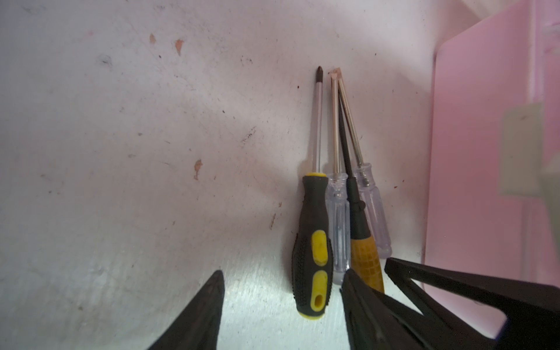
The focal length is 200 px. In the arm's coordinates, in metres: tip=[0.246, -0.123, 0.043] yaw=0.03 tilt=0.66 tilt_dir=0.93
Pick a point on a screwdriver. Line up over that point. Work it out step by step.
Screwdriver: pixel (312, 254)
Going straight down, the gripper lands at: (256, 258)
Gap right in the picture ≈ 0.028 m
Gap up in the picture ≈ 0.005 m
Picture right, in the arm's axes = (cos(yaw), sin(yaw)) = (cos(0.03), sin(0.03)) = (1.000, 0.030)
Picture up, in the arm's axes = (-sin(yaw), cos(yaw)) = (-0.030, 1.000)
Move = gap right * picture right + gap up * picture up = 0.028 * (1.000, 0.030) + 0.005 * (-0.030, 1.000) = (0.028, 0.006) m
Target = tip + move = (0.246, -0.123) + (0.028, 0.006) = (0.274, -0.117) m
Distance to move = sqrt(0.028^2 + 0.006^2) = 0.029 m
Lined up already (within 0.02 m)? 0.029 >= 0.02, so no
